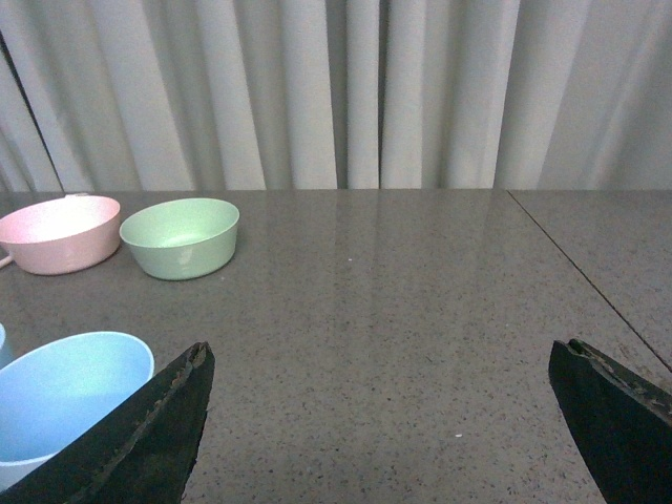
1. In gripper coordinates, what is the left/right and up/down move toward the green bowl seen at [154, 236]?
Left 21.2 cm / down 14.4 cm
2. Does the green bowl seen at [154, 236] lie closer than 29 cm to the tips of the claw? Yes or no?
No
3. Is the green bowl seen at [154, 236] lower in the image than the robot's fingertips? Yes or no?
No
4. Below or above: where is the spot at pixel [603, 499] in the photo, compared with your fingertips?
Below
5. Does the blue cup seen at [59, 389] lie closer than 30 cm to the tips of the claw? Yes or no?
Yes
